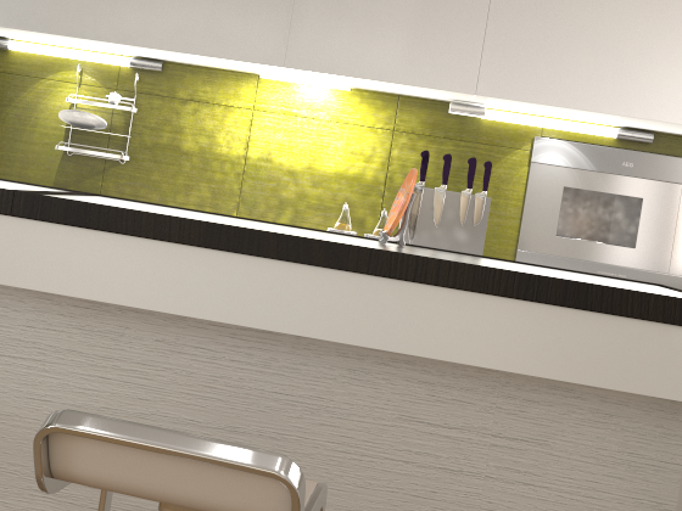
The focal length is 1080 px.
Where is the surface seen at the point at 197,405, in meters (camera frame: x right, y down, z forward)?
(-0.31, 0.33, 2.38)

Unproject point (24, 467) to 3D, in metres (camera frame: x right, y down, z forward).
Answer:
(-0.70, 0.48, 2.39)

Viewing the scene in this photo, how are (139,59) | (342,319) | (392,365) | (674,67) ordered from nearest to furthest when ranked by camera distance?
(342,319) → (392,365) → (674,67) → (139,59)

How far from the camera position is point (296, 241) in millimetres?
2148

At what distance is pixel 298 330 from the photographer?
7.10ft

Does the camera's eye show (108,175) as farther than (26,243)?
Yes

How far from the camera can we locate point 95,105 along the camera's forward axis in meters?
3.88

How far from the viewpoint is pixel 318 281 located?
2.16 m

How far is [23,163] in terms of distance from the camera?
3978 mm

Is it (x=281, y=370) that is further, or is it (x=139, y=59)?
(x=139, y=59)

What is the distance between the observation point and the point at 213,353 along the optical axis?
2374 mm

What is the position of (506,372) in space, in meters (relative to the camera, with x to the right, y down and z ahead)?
(0.35, 0.25, 2.36)

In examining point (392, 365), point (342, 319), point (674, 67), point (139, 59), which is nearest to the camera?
point (342, 319)

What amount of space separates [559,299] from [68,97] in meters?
2.34

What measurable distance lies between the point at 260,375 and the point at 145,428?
2.76ft

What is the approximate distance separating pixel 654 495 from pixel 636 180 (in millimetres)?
1780

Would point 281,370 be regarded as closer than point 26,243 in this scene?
No

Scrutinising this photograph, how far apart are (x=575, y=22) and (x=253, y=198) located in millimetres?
1280

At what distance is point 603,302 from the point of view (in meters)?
2.14

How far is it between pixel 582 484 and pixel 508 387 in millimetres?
252

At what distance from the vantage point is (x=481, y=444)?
237 cm

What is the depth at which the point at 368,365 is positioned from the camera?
237cm

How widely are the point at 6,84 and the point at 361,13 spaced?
1392 millimetres
